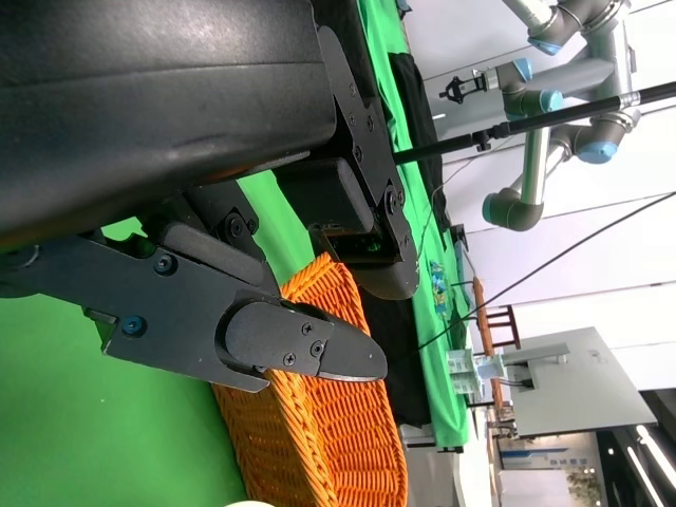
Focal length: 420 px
**Depth comparison between point x=106, y=451 and point x=363, y=476: which is farther?
1) point x=106, y=451
2) point x=363, y=476**
2) point x=363, y=476

**Find the distance between point x=396, y=111 and point x=26, y=464.
1) 320 centimeters
2) 80 centimeters
3) 160 centimeters**
2) 80 centimeters

**Depth of point x=396, y=111 from the viewer?
1) 85 centimeters
2) 21 centimeters
3) 43 centimeters
4) 169 centimeters**
1) 85 centimeters

**how far behind point x=289, y=231, depth-wise, is point x=518, y=381?
1) 164 centimeters
2) 87 centimeters**
2) 87 centimeters

**How far is point x=23, y=450 from where the picture was taken?
1) 20 centimeters
2) 7 centimeters
3) 34 centimeters
4) 12 centimeters**
1) 20 centimeters

**What distance is point x=26, y=464 from the camera at?
1) 9 centimeters
2) 14 centimeters
3) 20 centimeters**
3) 20 centimeters

**How far is it from point x=106, y=451 over to point x=518, y=381?
1) 139 centimeters
2) 200 centimeters**
1) 139 centimeters

